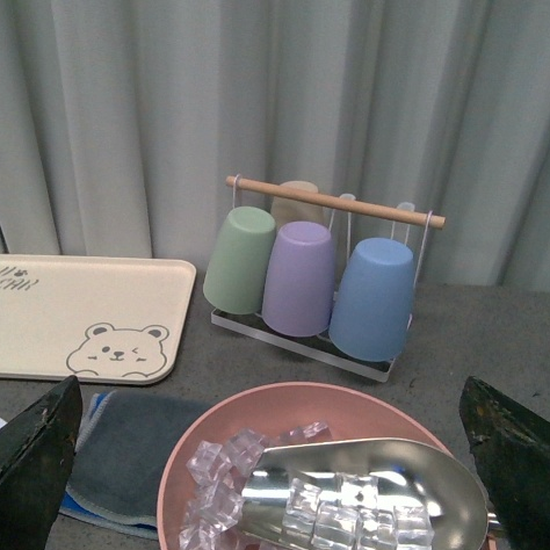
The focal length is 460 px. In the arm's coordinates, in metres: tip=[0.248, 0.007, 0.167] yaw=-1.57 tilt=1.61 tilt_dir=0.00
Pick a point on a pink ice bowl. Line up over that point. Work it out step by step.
Pink ice bowl: at (352, 410)
Where the gripper would land: below the image
Error right in the image ≈ 0.087 m
Error up in the image ≈ 0.196 m
Image right, in the arm's axes = (cos(yaw), sin(yaw)) = (cos(-1.57), sin(-1.57)) = (0.001, -1.000)
Image up, in the arm's axes = (-sin(yaw), cos(yaw)) = (1.000, 0.001)
Move = error right × image right + error up × image up = 0.087 × (0.001, -1.000) + 0.196 × (1.000, 0.001) = (0.196, -0.087) m
Target = tip + move = (0.248, 0.007) + (0.196, -0.087) = (0.444, -0.080) m
Length of the move = √(0.196² + (-0.087)²) = 0.214 m
Lined up before the move (within 0.02 m)? 0.214 ≥ 0.02, so no
